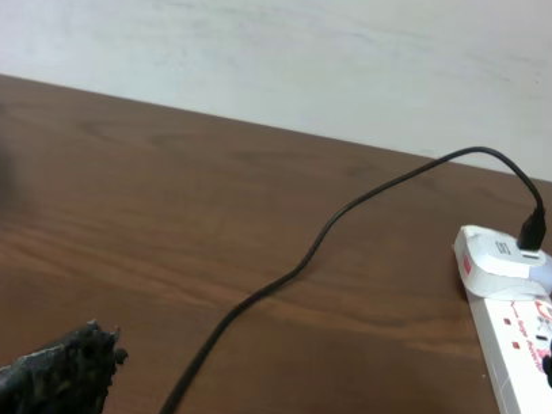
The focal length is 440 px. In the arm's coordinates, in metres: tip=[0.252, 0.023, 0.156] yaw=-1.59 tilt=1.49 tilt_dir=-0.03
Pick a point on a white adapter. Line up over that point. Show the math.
White adapter: at (507, 274)
Where the gripper would land: below the image
Offset right in the image ≈ 0.155 m
Offset up in the image ≈ 0.196 m
Image right, in the arm's axes = (cos(yaw), sin(yaw)) = (cos(-1.59), sin(-1.59)) = (-0.019, -1.000)
Image up, in the arm's axes = (-sin(yaw), cos(yaw)) = (1.000, -0.019)
Move = offset right × image right + offset up × image up = 0.155 × (-0.019, -1.000) + 0.196 × (1.000, -0.019) = (0.193, -0.159) m
Target = tip + move = (0.252, 0.023) + (0.193, -0.159) = (0.445, -0.136) m
Length of the move = √(0.193² + (-0.159)²) = 0.250 m
Lined up before moving (within 0.02 m)? 0.250 ≥ 0.02, so no
